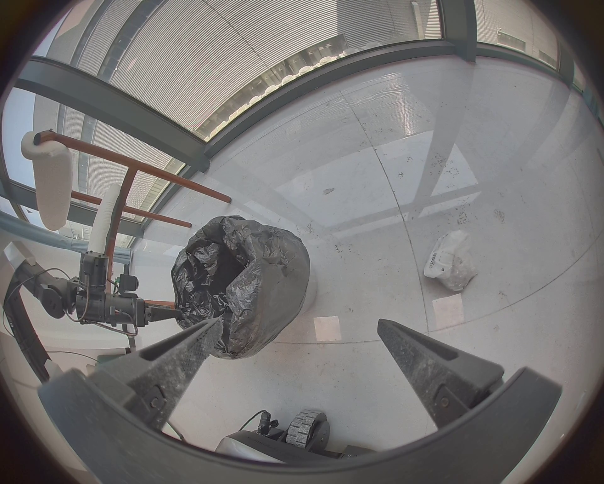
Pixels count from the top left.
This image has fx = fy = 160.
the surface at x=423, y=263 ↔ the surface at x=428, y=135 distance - 35.8 centimeters.
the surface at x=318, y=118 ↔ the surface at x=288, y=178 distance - 27.0 centimeters.
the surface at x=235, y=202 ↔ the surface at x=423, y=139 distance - 68.1 centimeters.
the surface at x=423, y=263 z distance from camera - 30.4 centimeters.
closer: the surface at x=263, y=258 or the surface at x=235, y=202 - The surface at x=263, y=258.
